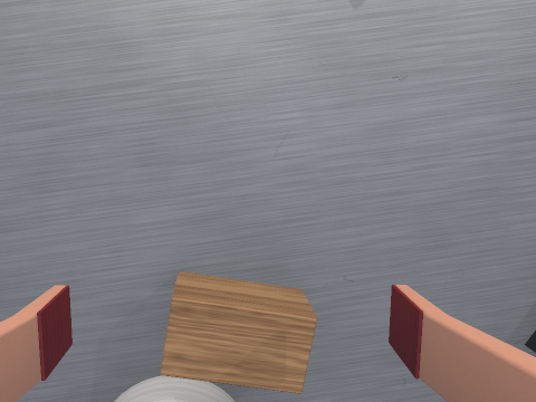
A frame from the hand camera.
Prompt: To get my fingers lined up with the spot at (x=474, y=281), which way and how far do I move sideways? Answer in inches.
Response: 4.5 inches to the right.

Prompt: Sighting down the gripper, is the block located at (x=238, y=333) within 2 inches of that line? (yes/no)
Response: Yes.

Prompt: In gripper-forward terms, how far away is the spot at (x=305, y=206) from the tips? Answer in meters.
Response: 0.065 meters.

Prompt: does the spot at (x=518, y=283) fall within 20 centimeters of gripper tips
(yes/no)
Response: Yes.

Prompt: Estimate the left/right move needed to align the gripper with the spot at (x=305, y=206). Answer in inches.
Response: 1.3 inches to the right.

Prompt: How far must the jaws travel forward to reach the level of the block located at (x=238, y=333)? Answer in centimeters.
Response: 3.0 centimeters.

